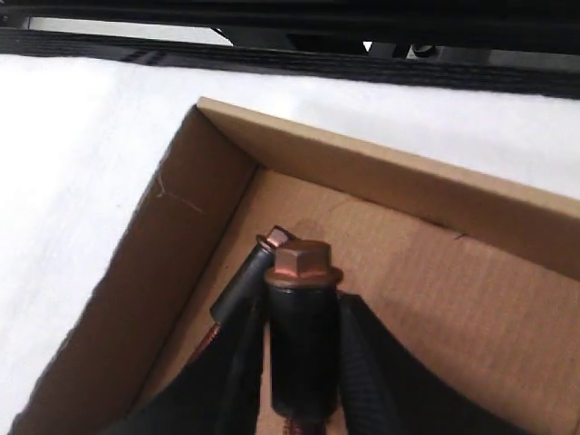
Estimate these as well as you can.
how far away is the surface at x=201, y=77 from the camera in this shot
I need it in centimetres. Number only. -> 25.8
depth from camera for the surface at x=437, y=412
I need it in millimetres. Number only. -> 71
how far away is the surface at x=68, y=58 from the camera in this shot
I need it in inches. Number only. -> 12.9
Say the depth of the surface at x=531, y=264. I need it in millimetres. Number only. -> 150
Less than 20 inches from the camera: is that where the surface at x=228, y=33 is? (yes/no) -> Yes
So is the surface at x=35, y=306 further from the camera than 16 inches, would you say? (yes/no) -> No
